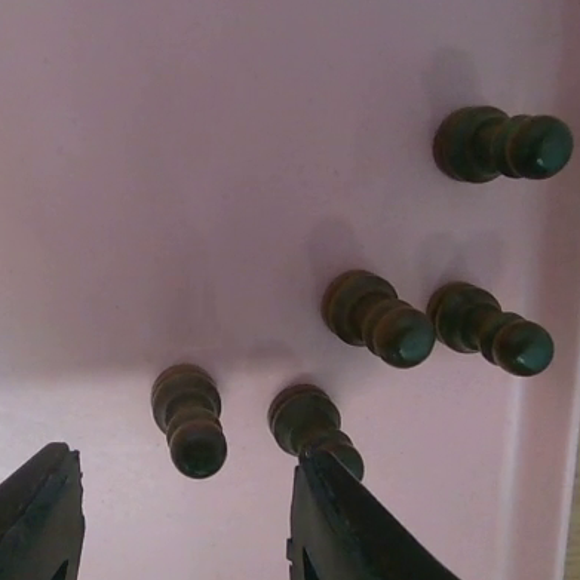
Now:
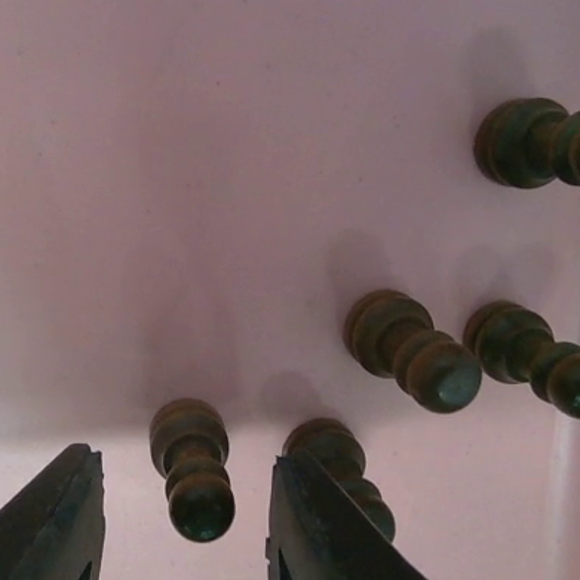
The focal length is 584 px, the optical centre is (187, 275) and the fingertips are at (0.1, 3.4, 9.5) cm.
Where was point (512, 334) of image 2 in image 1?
[465, 308]
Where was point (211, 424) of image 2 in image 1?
[205, 385]
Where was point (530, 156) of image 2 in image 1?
[477, 154]
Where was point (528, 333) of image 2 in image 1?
[479, 306]
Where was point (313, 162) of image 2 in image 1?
[296, 158]
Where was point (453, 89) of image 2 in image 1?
[414, 98]
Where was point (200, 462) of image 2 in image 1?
[196, 412]
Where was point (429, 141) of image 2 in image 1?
[394, 142]
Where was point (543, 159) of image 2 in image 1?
[487, 156]
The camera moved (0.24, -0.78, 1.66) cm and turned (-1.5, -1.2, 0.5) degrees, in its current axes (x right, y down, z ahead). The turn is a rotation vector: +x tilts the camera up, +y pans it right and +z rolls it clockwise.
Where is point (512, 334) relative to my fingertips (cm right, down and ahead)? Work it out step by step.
Same point in image 1: (465, 308)
Lens distortion: small
Corrected for the turn = (465, 308) rotated by (1.5, 1.2, -0.5) degrees = (480, 290)
Shift in y = 290 - 334 = -44 px
Pixels from centre = 290 - 275 = 15 px
Depth = (focal length * move down - pixels from centre * move ahead) / shift = (584 * (-0.78) - 15 * 1.66) / (-44) = (-455.52 - 24.9) / (-44) = -480.42 / (-44) = 10.9 cm
Right of the camera = (x - centre x) * depth / focal length = (512 - 187) * 10.9 / 584 = 6.1 cm
Down from the camera = (y - centre y) * depth / focal length = (334 - 275) * 10.9 / 584 = 1.1 cm
From the fingertips = (right, down, depth) - fingertips = (6.1, 1.1, 10.9) - (0.1, 3.4, 9.5) = (6.0, -2.3, 1.4) cm
Between the fingers? no
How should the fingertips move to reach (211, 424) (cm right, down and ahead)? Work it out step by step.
Same point in image 1: (205, 385)
Lens distortion: small
Corrected for the turn = (205, 385) rotated by (1.5, 1.2, -0.5) degrees = (218, 369)
Shift in y = 369 - 424 = -55 px
Pixels from centre = 369 - 275 = 94 px
Depth = (focal length * move down - pixels from centre * move ahead) / shift = (584 * (-0.78) - 94 * 1.66) / (-55) = (-455.52 - 156.04) / (-55) = -611.56 / (-55) = 11.1 cm
Right of the camera = (x - centre x) * depth / focal length = (211 - 187) * 11.1 / 584 = 0.5 cm
Down from the camera = (y - centre y) * depth / focal length = (424 - 275) * 11.1 / 584 = 2.8 cm
From the fingertips = (right, down, depth) - fingertips = (0.5, 2.8, 11.1) - (0.1, 3.4, 9.5) = (0.4, -0.6, 1.6) cm
Between the fingers? no
